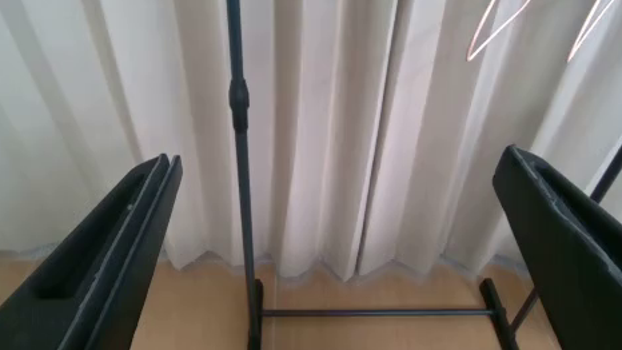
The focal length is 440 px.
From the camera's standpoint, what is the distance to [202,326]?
4.299 ft

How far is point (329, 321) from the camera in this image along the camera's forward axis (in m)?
1.33

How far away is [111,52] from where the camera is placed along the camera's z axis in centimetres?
94.4

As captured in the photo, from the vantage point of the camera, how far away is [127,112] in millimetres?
1038

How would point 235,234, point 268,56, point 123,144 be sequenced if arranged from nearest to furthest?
point 268,56 → point 123,144 → point 235,234

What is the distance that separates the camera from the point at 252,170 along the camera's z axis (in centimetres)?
115.6

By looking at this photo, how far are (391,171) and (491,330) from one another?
0.62 metres

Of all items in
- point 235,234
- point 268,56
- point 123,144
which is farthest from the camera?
point 235,234

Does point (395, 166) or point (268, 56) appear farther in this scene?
point (395, 166)

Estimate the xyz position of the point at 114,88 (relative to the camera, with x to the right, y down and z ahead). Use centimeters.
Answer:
(-45.7, -20.0, 100.8)

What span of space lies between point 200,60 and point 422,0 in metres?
0.47

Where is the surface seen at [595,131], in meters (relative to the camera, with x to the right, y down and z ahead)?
(0.733, -0.112, 1.136)

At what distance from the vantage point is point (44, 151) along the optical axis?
1163 millimetres

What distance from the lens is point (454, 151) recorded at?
1129 millimetres

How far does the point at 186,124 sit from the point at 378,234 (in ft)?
2.12

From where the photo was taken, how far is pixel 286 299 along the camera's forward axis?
4.548ft

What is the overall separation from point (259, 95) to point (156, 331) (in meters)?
0.79

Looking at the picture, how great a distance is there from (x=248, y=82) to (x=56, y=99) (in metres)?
0.48

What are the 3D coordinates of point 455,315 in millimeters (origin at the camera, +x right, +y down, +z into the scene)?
(450, 439, 1366)

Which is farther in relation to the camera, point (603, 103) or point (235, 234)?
point (235, 234)

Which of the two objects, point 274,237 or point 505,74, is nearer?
point 505,74

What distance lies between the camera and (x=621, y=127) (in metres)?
1.10

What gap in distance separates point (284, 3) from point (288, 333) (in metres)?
0.92
